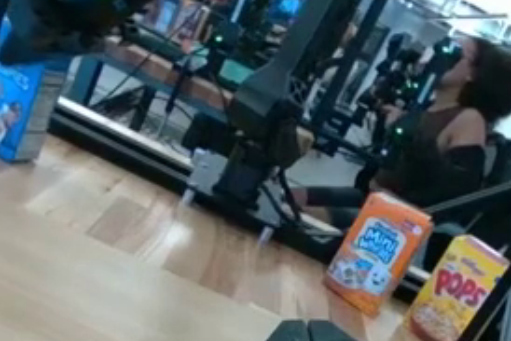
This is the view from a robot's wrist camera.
the yellow cereal box at (x=470, y=267) aperture needed: 5.9 cm
the yellow cereal box at (x=470, y=267) length: 12.9 cm
camera-to-yellow cereal box at (x=470, y=267) distance: 66.9 cm
